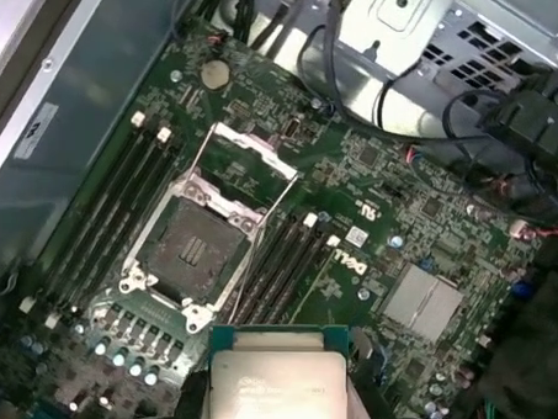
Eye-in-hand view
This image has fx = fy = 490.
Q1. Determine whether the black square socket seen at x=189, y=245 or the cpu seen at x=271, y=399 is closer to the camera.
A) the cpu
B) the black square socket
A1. A

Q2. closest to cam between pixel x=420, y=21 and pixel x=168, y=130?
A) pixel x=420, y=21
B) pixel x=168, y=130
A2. A

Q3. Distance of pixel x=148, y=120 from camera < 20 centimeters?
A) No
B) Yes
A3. A

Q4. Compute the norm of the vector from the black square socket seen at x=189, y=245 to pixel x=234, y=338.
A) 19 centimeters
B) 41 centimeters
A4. A

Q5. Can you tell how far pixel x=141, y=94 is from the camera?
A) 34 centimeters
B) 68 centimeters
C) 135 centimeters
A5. A

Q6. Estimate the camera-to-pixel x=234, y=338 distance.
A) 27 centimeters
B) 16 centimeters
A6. B

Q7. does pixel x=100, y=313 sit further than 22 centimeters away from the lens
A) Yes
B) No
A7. A

